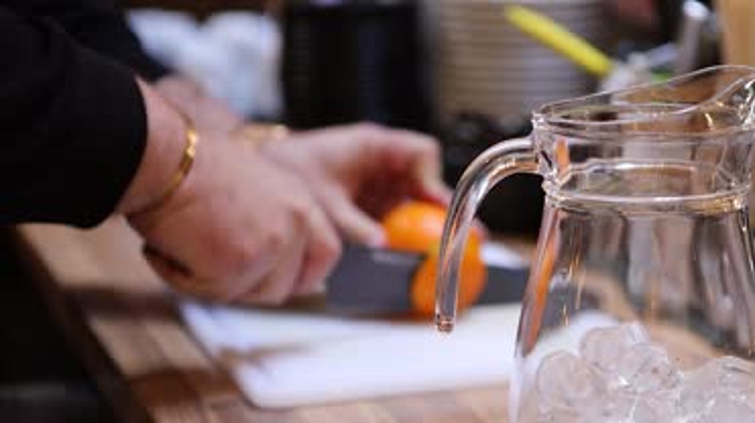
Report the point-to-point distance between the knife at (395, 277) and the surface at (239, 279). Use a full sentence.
The surface at (239, 279) lies at a distance from the knife at (395, 277) of about 0.15 meters.

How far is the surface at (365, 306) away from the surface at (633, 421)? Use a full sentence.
The surface at (365, 306) and the surface at (633, 421) sit about 0.47 meters from each other.

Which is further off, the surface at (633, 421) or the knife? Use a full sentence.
From the camera's viewpoint, the farther of the surface at (633, 421) and the knife is the knife.

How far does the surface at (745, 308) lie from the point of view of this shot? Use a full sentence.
Seen from the camera, the surface at (745, 308) lies at a depth of 1.28 meters.

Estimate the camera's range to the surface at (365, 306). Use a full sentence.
The depth of the surface at (365, 306) is 1.67 meters.

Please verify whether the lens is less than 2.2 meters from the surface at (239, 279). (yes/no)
yes

